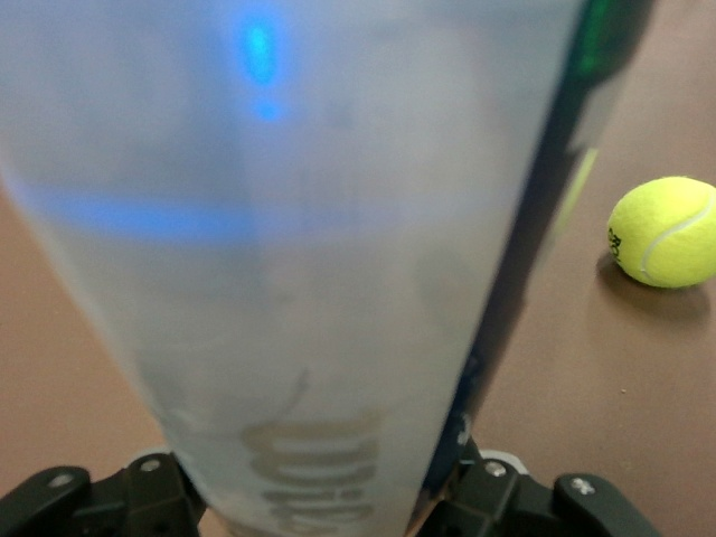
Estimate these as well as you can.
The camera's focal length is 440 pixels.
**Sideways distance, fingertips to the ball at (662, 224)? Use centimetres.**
Right: 18.4 cm.

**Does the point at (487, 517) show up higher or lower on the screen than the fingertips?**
Lower.

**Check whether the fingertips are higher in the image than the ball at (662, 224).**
No.

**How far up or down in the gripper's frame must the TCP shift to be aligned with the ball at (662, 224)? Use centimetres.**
Up: 8.3 cm.

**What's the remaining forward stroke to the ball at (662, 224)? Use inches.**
3.6 in.

